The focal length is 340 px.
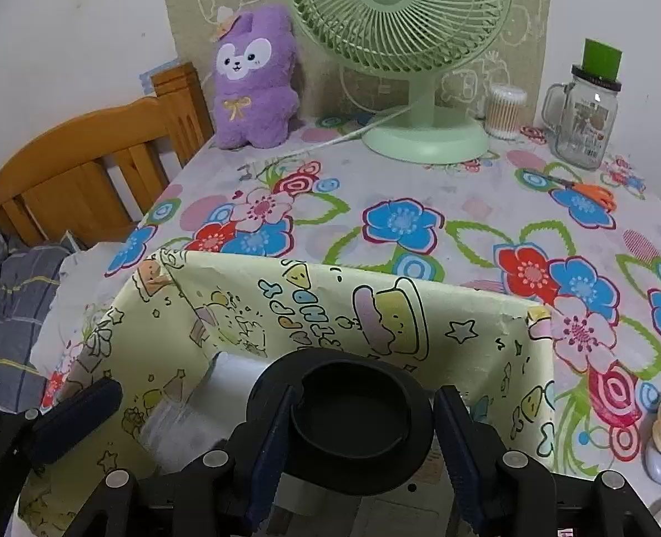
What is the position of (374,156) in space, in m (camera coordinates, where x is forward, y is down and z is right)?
(0.411, -0.141, 0.052)

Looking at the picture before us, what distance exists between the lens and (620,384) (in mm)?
167

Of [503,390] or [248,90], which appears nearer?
[503,390]

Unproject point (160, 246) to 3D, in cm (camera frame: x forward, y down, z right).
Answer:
(34.2, -2.8, -18.7)

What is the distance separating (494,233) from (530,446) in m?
0.240

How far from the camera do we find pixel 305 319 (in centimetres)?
15.9

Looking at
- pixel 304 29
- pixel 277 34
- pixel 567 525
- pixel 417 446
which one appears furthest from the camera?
pixel 277 34

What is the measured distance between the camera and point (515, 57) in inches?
15.81

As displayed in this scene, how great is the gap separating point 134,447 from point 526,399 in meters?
0.189

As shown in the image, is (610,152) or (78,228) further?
(78,228)

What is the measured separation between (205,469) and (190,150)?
59.5 centimetres

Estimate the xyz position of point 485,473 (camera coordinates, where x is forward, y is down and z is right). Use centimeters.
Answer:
(6.3, 4.7, 3.6)

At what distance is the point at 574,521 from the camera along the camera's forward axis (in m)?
0.049

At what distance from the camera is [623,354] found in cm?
18.2

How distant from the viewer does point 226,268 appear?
0.509 ft

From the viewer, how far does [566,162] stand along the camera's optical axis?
0.379 metres

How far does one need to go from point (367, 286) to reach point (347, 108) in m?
0.472

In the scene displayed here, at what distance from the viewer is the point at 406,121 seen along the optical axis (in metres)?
0.420

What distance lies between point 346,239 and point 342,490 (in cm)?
23.0

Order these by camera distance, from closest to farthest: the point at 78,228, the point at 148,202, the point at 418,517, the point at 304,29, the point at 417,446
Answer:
the point at 417,446 < the point at 418,517 < the point at 304,29 < the point at 148,202 < the point at 78,228

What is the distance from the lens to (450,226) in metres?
0.300

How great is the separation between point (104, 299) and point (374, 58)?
362 mm

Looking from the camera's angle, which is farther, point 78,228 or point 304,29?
point 78,228
